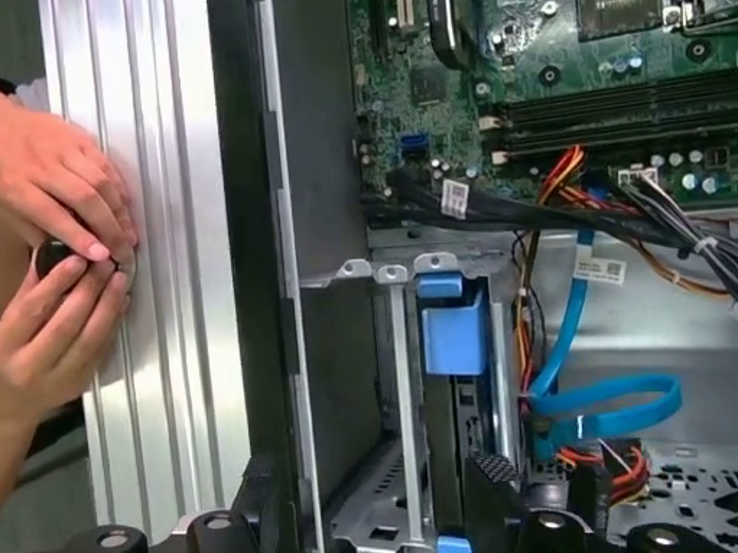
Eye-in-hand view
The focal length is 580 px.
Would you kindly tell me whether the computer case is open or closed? The computer case is open, with its inside exposed.
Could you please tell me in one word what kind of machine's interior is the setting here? Computer
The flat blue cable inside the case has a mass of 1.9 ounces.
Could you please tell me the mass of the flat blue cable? The flat blue cable has a mass of 1.9 ounces.
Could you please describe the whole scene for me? An open computer case shows a green circuit board, bundled cables, a flat blue cable and a blue plastic part in a metal bay. On the left, a person's hands are holding something dark against a ridged silvery metal surface. Dark gripper parts are visible along the bottom edge.
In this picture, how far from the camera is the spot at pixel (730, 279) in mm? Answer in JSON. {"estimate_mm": 254}
